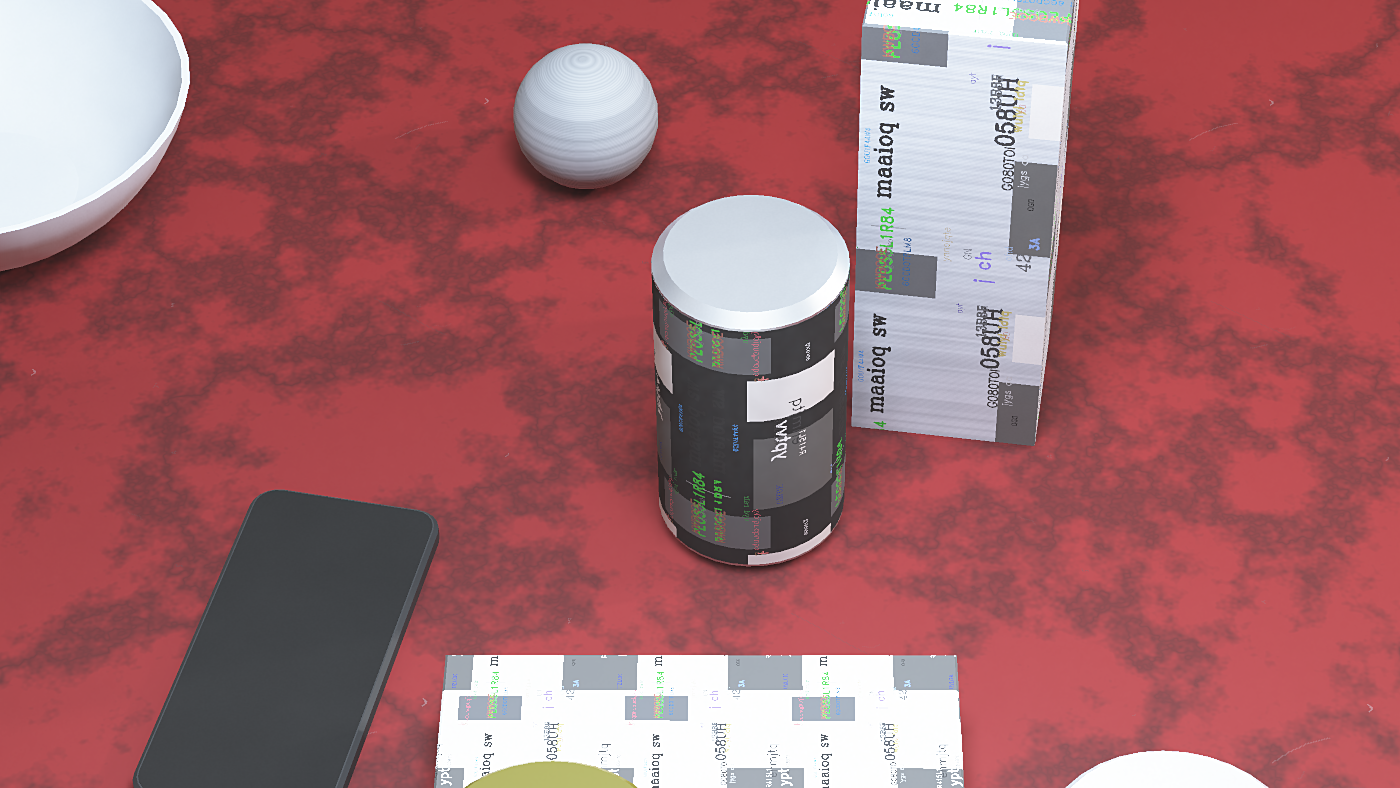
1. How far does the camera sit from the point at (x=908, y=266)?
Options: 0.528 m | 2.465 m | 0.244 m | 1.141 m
1.141 m
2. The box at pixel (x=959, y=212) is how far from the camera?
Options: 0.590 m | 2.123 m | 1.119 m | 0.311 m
1.119 m
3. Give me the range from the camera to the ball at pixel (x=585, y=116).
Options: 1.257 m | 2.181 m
1.257 m
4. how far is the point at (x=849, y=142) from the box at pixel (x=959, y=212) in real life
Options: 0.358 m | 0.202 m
0.202 m
